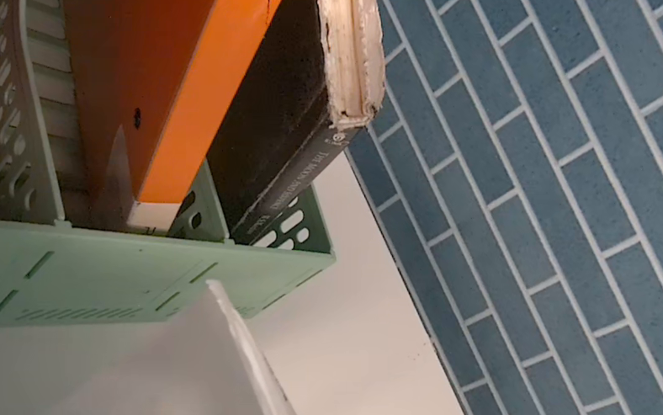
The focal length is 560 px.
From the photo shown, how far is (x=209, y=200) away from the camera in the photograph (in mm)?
290

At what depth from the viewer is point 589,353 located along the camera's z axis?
51.6 centimetres

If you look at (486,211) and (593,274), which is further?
(486,211)

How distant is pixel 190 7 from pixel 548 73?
41.1 cm

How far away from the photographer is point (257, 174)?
0.843ft

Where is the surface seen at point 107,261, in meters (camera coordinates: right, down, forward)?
(-0.093, 0.023, 0.251)

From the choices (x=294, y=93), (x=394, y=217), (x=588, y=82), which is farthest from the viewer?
(x=394, y=217)

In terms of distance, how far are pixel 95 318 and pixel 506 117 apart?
40.2 centimetres

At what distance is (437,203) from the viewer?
0.596 m

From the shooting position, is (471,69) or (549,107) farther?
(471,69)

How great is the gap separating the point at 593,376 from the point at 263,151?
43.0cm

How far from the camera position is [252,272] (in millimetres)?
318

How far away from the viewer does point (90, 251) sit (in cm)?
23.9

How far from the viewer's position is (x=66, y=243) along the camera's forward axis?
229 mm

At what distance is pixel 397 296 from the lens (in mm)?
564

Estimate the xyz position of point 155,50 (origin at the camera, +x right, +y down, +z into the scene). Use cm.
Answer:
(-6.4, -5.3, 23.0)

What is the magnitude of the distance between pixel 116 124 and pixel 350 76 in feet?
0.405

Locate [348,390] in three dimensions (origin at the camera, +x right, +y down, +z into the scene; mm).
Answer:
(16, 140, 445)

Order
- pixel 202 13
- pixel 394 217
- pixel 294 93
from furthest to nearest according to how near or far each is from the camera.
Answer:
1. pixel 394 217
2. pixel 294 93
3. pixel 202 13

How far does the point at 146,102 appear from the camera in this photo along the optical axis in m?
0.237

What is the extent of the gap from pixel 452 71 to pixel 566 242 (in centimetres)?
19.6

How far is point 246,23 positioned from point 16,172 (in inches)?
5.02
